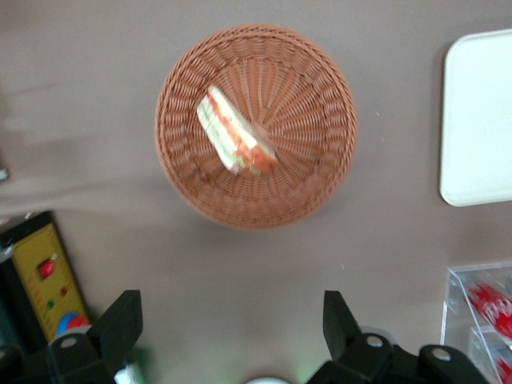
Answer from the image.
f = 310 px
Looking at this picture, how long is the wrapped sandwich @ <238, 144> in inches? 5.6
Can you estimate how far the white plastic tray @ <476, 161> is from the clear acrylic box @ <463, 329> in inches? 13.2
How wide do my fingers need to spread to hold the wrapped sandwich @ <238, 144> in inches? 2.4
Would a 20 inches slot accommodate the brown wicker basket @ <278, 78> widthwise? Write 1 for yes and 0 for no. 1
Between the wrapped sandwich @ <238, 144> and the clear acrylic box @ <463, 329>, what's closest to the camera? wrapped sandwich
